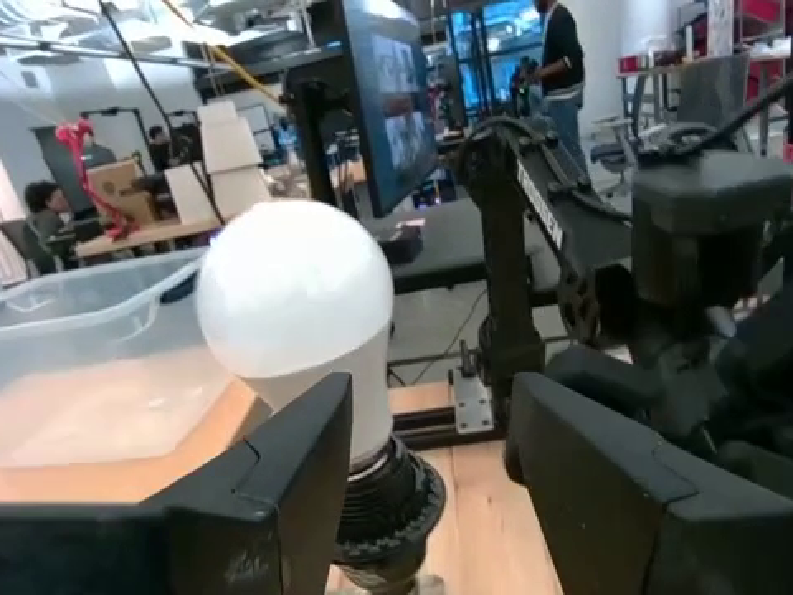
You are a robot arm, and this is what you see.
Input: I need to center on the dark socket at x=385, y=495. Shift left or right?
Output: left
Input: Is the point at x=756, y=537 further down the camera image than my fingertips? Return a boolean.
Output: True.
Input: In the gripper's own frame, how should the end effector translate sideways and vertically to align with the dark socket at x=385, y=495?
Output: It's 1.2 centimetres to the left and 7.3 centimetres down in the gripper's frame.
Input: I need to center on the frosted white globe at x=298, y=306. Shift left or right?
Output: left
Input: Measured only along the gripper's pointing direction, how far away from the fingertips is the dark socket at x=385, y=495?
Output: That'd be 5.8 centimetres.
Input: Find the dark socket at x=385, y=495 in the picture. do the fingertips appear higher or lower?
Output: The fingertips are higher in the picture.
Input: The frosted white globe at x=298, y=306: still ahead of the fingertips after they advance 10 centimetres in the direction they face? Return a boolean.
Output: False
